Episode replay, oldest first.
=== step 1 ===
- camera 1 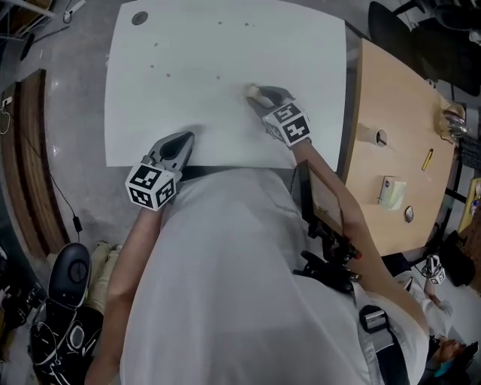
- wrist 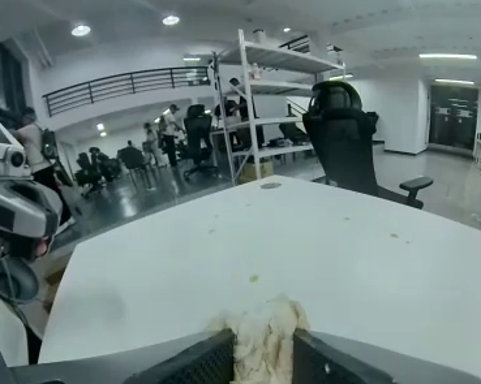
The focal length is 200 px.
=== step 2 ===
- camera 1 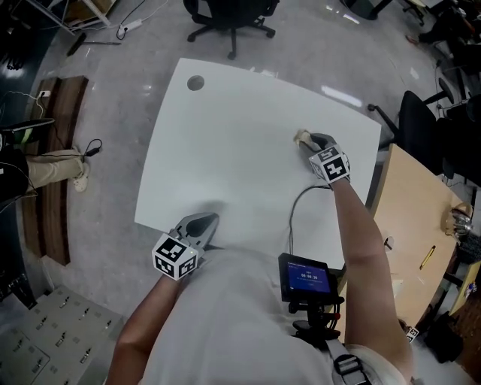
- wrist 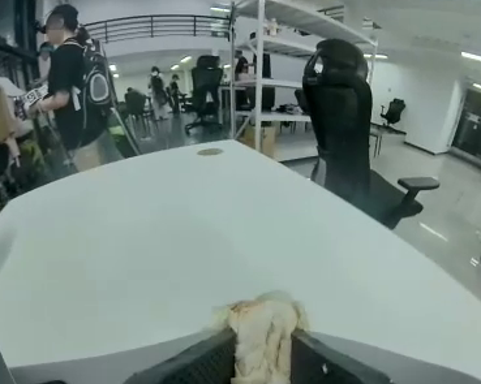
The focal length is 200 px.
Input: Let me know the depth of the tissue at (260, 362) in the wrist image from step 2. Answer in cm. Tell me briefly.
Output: 7.9 cm or so.
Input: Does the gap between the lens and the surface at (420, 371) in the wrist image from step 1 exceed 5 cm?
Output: yes
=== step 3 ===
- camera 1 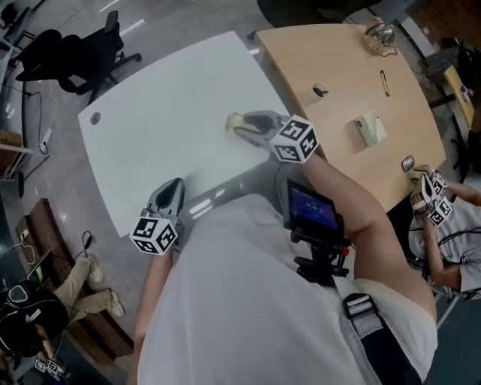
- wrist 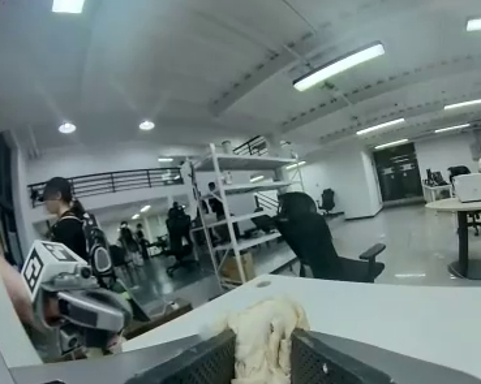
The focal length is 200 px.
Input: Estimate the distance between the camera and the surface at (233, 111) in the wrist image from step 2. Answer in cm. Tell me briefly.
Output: Approximately 247.5 cm.
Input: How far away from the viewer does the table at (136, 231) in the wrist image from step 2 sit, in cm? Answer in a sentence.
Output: The camera is 19.6 cm from the table at (136, 231) in the wrist image from step 2.
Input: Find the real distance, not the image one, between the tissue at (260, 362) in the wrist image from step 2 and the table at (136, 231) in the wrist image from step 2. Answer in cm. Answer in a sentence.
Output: The distance is about 17.5 cm.
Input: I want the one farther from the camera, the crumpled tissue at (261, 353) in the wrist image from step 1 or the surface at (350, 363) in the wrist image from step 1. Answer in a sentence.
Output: The crumpled tissue at (261, 353) in the wrist image from step 1 is farther.
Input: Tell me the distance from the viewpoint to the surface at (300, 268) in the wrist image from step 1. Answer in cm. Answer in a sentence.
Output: I'd estimate 20.0 cm.
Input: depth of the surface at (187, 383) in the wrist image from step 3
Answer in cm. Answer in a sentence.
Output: The depth is 5.3 cm.
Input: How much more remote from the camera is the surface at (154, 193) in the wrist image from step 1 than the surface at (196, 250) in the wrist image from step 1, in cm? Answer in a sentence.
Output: The gap is 292.1 cm.
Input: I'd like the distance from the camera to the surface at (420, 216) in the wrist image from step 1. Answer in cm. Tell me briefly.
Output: Roughly 25.3 cm.
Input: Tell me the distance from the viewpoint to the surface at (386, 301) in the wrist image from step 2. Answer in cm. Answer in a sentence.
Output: That's 10.3 cm.
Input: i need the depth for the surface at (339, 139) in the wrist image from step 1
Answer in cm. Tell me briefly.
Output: About 83.8 cm.
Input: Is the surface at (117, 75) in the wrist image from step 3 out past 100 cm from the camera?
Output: yes
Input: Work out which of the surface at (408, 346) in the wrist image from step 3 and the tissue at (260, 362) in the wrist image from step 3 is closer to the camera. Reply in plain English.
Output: Should be the tissue at (260, 362) in the wrist image from step 3.
